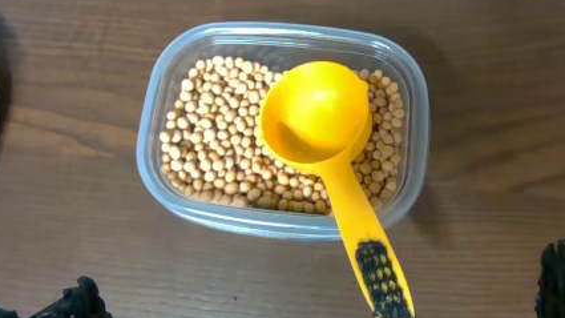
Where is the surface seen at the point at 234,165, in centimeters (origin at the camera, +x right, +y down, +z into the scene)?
(-2.8, 0.4, 25.9)

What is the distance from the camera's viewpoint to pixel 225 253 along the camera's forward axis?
0.982ft

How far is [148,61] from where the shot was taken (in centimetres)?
33.9

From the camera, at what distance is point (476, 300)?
0.271 m

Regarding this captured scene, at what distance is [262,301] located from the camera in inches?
11.38

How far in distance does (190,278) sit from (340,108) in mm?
154

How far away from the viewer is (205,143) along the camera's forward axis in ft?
0.855

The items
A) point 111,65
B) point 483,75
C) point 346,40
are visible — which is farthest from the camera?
point 111,65

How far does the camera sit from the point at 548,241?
10.76 inches

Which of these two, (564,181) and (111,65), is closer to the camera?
(564,181)

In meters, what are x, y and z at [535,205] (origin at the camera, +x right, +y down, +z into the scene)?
(0.170, 0.031, 0.279)

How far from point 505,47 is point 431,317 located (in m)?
0.199

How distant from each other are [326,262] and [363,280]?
0.086 meters

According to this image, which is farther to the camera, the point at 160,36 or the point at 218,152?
the point at 160,36

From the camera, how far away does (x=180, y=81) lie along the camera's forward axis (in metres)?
0.263

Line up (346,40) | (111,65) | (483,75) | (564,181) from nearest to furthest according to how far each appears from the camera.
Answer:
(346,40) → (564,181) → (483,75) → (111,65)

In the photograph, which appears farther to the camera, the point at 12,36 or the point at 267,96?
the point at 12,36

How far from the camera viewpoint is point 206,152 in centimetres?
25.8

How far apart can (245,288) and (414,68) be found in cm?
17.8

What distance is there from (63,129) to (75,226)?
0.075 m

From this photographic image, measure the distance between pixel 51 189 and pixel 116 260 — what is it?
0.074m

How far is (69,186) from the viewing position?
12.75 inches

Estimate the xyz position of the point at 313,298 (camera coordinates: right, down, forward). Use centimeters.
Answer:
(2.1, 9.2, 28.5)
